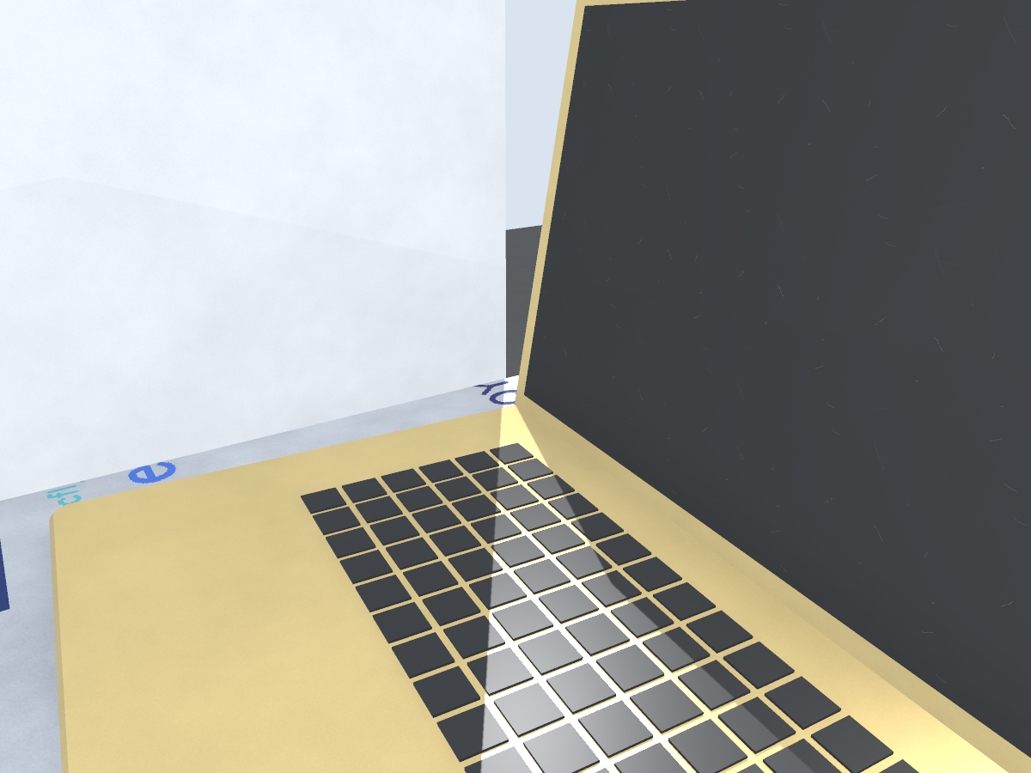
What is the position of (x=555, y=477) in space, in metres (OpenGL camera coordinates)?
(0.019, -0.042, -0.388)

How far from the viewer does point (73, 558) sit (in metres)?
0.328

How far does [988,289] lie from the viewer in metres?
0.233

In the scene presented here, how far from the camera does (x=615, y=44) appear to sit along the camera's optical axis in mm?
377

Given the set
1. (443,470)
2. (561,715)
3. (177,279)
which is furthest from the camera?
(177,279)

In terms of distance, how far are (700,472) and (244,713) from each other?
190mm

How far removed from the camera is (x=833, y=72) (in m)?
0.275

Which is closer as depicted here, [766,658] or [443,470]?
[766,658]

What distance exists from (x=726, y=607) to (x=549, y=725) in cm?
8.7

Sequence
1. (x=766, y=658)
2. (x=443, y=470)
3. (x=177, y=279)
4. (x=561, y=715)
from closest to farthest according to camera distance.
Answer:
1. (x=561, y=715)
2. (x=766, y=658)
3. (x=443, y=470)
4. (x=177, y=279)

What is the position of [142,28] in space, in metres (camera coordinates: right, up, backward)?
(-0.178, 0.171, -0.396)

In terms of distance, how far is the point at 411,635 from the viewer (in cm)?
28.6

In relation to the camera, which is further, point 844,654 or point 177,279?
point 177,279

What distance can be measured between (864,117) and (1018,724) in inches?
7.31

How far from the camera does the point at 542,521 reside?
352mm

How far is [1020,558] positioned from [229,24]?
16.12 inches

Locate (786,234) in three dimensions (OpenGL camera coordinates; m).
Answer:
(0.096, 0.054, -0.295)

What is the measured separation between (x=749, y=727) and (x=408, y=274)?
1.142ft

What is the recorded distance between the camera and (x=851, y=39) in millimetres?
269

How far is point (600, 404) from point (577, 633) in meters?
0.135

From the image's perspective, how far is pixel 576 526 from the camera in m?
0.349

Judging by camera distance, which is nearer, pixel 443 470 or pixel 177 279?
pixel 443 470

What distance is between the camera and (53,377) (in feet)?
1.396
